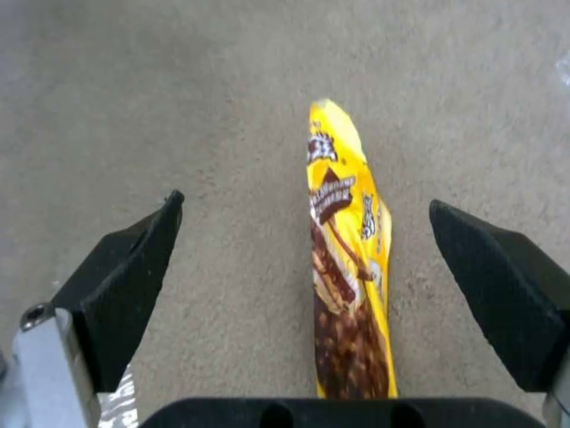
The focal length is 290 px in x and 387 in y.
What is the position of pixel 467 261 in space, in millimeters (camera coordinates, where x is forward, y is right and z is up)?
(98, 63, -11)

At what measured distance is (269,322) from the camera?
0.20m

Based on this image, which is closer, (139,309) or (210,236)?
(139,309)

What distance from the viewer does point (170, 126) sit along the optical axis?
0.837 ft

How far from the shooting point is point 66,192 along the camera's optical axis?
0.24 meters

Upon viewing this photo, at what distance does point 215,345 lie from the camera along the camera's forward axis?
0.20 meters

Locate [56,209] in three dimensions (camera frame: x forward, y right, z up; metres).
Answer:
(0.238, -0.187, 0.005)

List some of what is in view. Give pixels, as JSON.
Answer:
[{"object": "yellow snack wrapper", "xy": [347, 261]}]

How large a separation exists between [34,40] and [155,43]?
0.13 m

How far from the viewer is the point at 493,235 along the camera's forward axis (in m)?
0.09

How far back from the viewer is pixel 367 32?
26.9 centimetres

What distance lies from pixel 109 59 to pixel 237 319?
0.756ft

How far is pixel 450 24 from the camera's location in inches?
10.45

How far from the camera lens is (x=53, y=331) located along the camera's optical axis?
63mm

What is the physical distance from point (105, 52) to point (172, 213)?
0.820 feet

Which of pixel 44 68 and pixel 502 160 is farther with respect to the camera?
pixel 44 68

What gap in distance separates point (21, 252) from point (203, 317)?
15.4cm
